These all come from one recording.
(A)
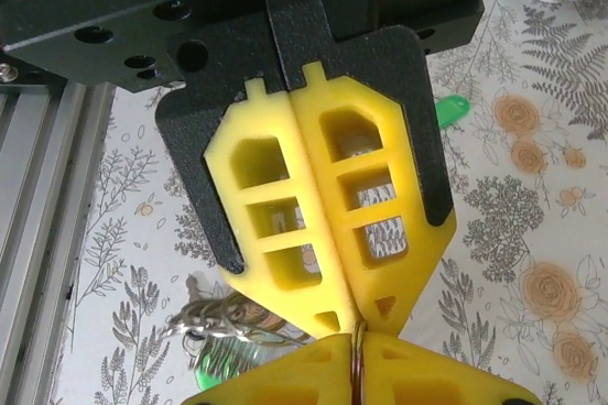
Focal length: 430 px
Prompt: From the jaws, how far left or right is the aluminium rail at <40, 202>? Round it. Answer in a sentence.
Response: The arm's lateral step to align the jaws with the aluminium rail at <40, 202> is 8 inches left.

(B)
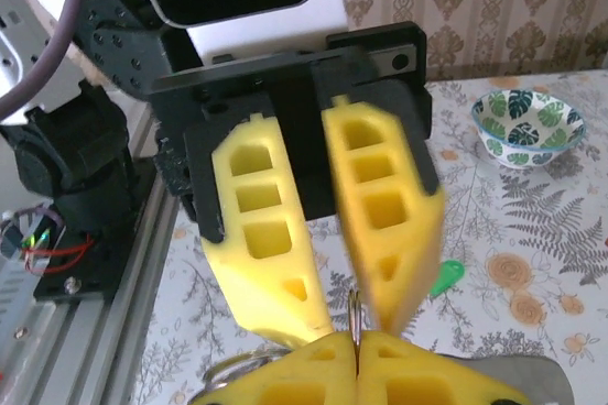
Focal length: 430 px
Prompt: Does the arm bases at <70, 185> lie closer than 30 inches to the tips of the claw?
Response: yes

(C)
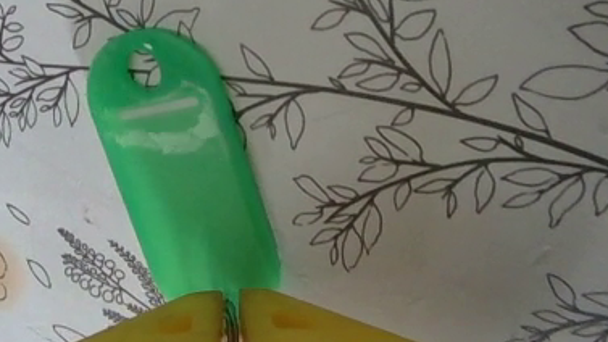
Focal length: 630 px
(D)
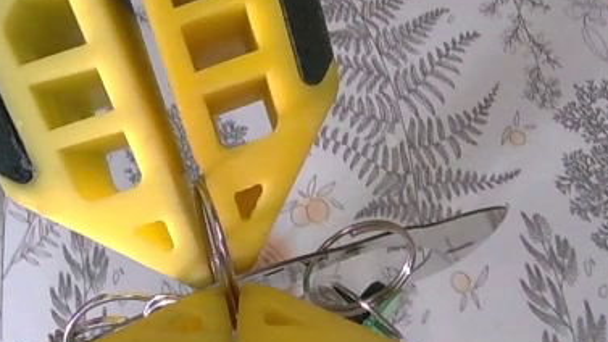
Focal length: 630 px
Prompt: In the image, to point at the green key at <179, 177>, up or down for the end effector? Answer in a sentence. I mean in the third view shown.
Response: For pointing at the green key at <179, 177>, the required shift in the wrist image is up.

